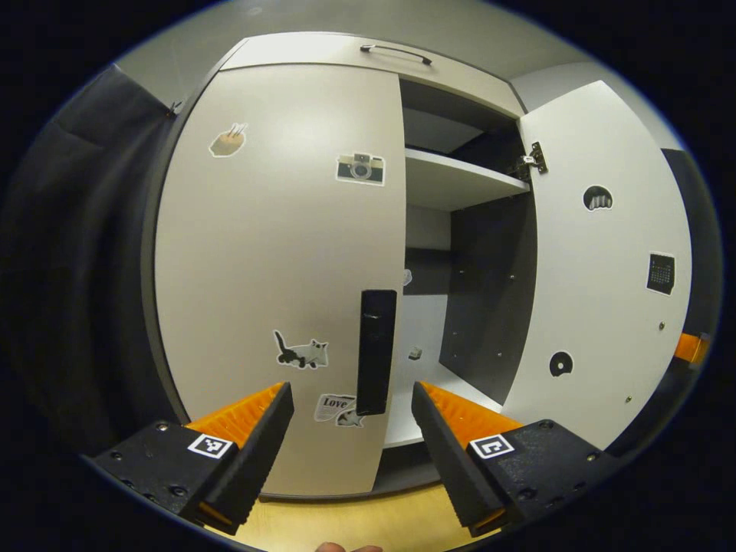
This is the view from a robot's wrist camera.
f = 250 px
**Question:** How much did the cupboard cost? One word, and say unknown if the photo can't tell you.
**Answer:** Unknown

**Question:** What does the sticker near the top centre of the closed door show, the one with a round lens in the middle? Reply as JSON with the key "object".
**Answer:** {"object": "camera"}

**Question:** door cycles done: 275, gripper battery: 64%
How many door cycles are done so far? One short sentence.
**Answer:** 275 door cycles are done so far.

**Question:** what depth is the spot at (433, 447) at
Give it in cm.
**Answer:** Its depth is about 9 cm.

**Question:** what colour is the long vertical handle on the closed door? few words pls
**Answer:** Black

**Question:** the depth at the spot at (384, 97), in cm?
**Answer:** I'd say 22 cm.

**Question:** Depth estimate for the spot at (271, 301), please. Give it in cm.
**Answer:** 21 cm from the camera.

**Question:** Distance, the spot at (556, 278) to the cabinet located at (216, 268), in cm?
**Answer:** Best guess: 43 cm.

